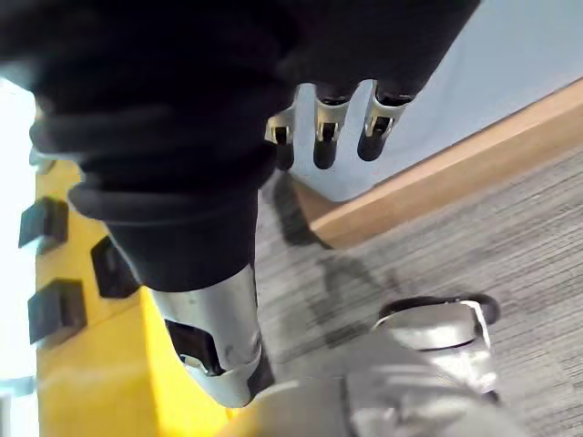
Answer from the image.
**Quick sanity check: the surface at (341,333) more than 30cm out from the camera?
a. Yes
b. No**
a.

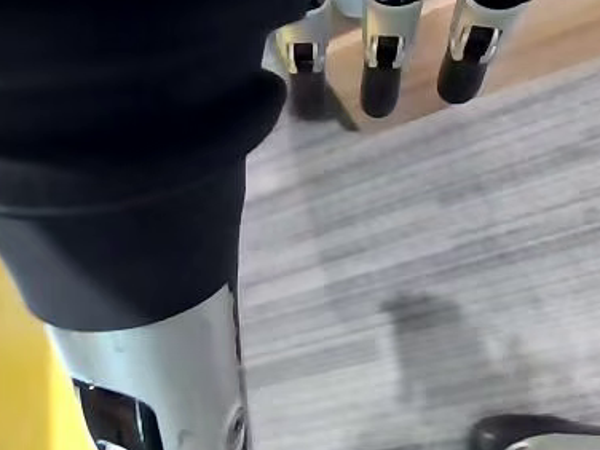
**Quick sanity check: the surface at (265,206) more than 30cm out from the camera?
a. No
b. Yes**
b.

